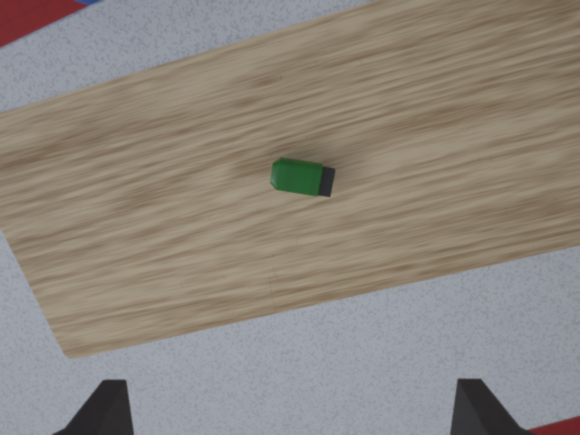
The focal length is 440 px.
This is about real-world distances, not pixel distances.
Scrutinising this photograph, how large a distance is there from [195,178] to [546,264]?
31.0 centimetres

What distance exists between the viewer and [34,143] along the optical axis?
0.360 metres

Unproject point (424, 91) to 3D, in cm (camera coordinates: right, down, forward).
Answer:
(10.3, -9.7, 33.7)

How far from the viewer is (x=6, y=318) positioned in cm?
41.5

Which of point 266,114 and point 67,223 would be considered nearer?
point 266,114

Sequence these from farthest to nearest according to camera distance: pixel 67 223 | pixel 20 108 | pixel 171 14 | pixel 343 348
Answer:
pixel 343 348, pixel 67 223, pixel 20 108, pixel 171 14

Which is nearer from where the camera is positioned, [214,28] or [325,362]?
[214,28]

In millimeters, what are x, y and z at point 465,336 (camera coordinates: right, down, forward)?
(162, 110, 406)

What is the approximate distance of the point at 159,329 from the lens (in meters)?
0.412

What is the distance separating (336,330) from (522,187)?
202mm

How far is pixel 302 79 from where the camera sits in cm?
33.7

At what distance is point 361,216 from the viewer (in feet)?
1.216

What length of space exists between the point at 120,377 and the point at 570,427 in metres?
1.492

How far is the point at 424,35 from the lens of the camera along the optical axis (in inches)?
12.80

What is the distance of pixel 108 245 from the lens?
38.6 centimetres

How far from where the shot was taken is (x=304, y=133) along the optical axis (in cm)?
35.0

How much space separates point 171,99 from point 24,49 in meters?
0.118
